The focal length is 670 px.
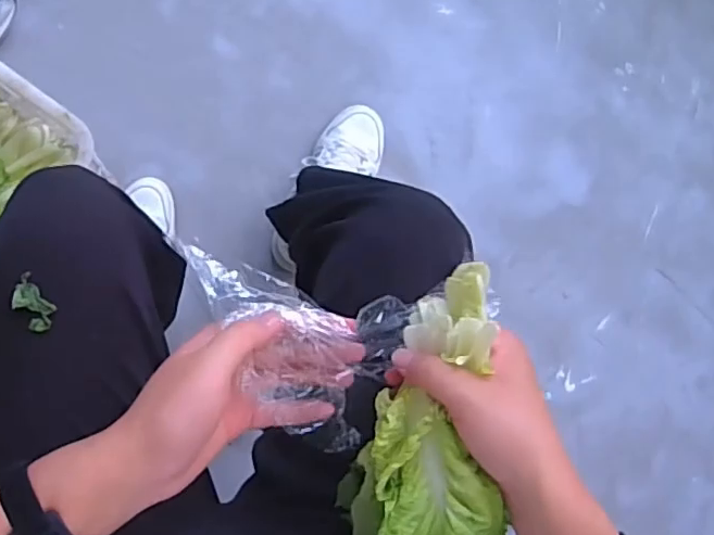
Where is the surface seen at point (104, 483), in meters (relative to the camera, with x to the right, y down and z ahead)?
(-0.132, 0.116, 0.326)

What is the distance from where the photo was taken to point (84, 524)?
32.2 cm

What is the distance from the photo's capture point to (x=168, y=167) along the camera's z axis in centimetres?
102.4

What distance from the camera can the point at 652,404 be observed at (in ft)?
3.837

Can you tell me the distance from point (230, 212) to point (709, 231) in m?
0.960

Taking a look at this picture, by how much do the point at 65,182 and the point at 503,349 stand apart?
34.4 cm

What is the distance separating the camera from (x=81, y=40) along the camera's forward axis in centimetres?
99.1

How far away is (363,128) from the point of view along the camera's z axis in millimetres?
1017

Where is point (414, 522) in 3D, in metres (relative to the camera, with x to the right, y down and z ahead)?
(0.039, 0.158, 0.397)

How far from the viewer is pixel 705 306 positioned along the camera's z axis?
1.227 metres

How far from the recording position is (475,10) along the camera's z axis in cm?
114.3

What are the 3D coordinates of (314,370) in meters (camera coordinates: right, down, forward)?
(-0.025, 0.063, 0.409)

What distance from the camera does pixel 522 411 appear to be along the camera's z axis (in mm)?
383

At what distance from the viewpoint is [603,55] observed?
1.222 m
